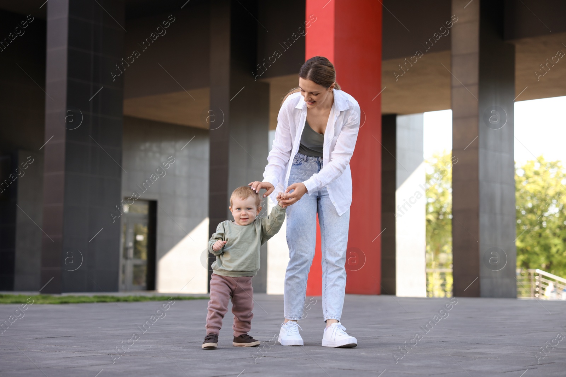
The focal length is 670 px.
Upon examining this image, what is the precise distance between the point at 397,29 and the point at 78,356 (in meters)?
12.1

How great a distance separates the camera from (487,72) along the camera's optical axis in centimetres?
1235

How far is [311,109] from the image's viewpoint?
13.4 feet

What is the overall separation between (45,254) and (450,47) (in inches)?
342

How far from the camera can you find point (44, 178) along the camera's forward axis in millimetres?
12734

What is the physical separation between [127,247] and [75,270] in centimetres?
847

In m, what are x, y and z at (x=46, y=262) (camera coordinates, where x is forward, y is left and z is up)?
(12.16, 4.30, -1.34)

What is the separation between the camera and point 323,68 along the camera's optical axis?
382 cm

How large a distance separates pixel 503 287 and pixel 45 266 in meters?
8.42

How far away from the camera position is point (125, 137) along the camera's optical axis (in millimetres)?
20609

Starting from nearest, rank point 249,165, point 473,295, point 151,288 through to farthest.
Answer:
point 473,295 → point 249,165 → point 151,288

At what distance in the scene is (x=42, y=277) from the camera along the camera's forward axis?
12.2 metres

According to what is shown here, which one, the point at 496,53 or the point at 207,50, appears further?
the point at 207,50

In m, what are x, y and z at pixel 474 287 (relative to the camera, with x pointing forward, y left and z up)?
(11.89, -3.40, -1.75)

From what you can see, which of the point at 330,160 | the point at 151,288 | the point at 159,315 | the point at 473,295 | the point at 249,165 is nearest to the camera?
the point at 330,160

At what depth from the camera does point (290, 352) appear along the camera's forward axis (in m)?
3.48

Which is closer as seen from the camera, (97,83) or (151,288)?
(97,83)

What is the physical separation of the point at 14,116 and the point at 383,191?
34.6ft

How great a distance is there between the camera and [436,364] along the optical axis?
2.95 m

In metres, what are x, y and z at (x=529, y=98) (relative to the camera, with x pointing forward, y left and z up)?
(18.12, -6.66, 2.44)

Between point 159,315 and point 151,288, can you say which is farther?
point 151,288

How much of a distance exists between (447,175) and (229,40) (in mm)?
35712

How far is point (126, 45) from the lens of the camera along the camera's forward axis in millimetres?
17672
